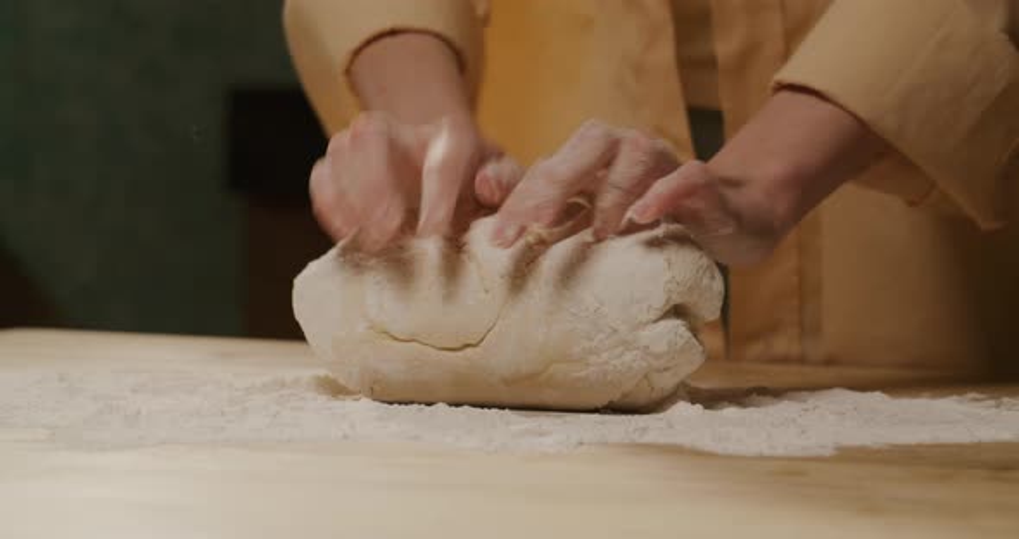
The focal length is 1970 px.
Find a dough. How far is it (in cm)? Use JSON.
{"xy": [512, 318], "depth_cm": 99.5}
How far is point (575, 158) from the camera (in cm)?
98.4
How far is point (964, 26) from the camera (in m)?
1.12
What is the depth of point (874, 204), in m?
1.37
